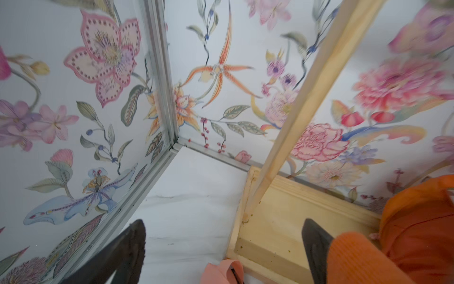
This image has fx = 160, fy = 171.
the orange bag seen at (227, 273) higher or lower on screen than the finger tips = Lower.
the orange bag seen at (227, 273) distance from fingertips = 25 cm.
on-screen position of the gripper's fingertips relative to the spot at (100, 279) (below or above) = Above.
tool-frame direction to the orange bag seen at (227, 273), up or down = Down.
